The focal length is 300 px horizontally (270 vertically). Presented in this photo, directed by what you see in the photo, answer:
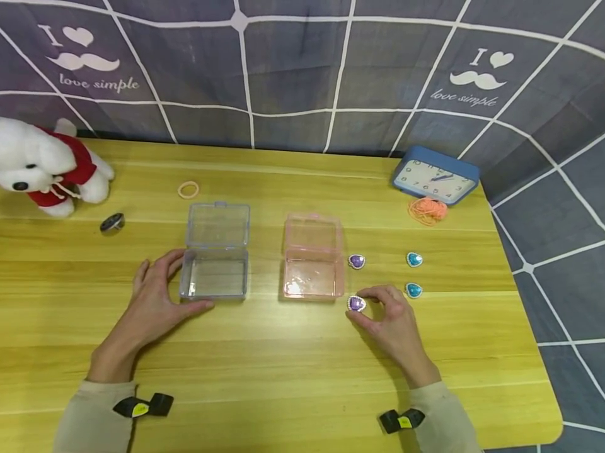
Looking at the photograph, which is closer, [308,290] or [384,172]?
[308,290]

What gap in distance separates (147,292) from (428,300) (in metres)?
0.454

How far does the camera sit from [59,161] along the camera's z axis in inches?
16.37

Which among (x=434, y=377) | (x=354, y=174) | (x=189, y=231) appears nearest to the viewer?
(x=434, y=377)

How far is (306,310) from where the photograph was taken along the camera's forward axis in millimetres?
505

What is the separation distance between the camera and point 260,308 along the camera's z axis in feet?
1.628

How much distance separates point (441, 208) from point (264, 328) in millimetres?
425

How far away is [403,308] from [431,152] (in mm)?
328

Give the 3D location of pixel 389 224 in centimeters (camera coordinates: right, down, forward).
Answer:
(17.4, -0.5, 60.2)

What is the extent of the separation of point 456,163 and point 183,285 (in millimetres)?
546

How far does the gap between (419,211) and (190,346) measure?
495 millimetres

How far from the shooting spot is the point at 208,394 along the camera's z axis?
0.429 metres

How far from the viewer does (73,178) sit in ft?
1.556

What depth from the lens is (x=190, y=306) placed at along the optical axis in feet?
1.432

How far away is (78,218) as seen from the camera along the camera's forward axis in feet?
1.688

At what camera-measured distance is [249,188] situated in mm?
591

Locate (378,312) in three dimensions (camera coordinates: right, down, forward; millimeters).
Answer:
(131, 164, 520)

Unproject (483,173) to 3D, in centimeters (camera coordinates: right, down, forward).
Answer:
(40.7, -13.2, 67.4)

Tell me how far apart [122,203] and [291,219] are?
0.301 metres

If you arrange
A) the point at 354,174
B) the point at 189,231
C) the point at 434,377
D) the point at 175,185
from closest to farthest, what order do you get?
the point at 434,377, the point at 189,231, the point at 175,185, the point at 354,174

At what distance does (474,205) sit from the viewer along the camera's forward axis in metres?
0.656

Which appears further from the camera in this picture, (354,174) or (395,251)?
(354,174)
